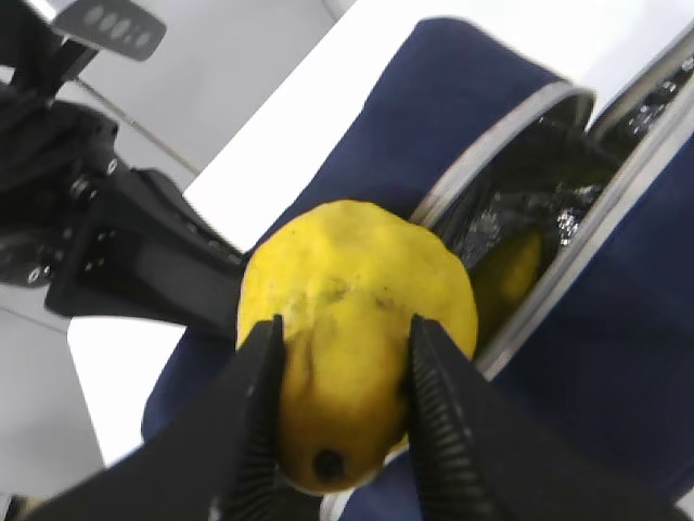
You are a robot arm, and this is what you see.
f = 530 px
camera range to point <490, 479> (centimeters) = 6.3
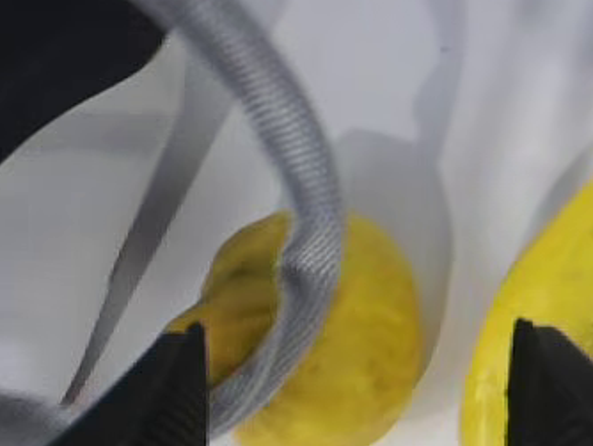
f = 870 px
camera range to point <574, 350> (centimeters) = 10.6
